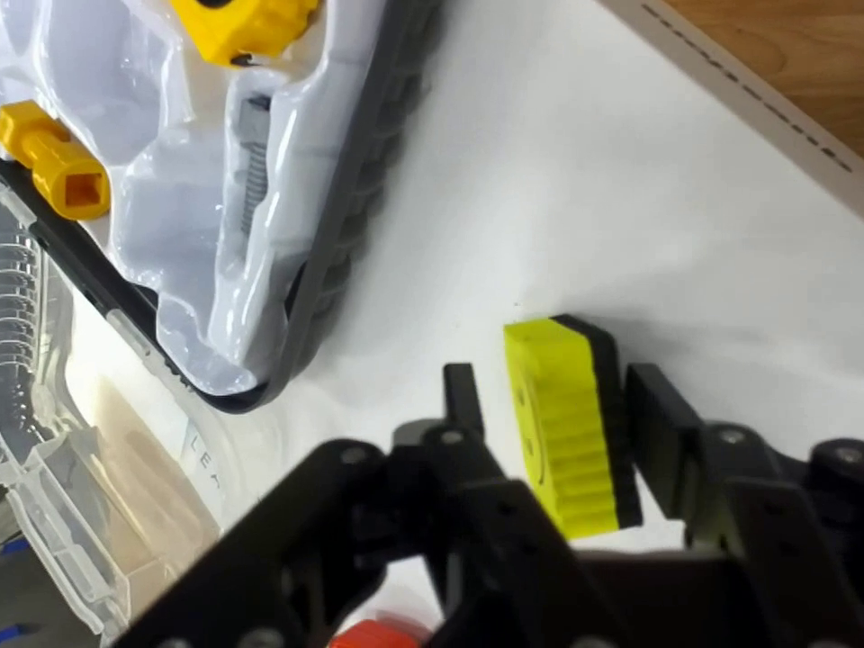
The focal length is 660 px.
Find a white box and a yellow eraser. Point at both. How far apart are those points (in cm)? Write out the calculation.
White box: pixel (695, 224), depth ≈ 16.7 cm
Yellow eraser: pixel (563, 423), depth ≈ 16.4 cm
Offset across the image ≈ 6.0 cm
Depth offset = 16.7 - 16.4 = 0.3 cm
Distance = √(offset across the image² + depth offset²) = √(6.0² + 0.3²) = 6.0 cm
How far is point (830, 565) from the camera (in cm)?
8.5
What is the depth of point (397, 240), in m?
0.238
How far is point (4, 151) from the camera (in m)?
0.340
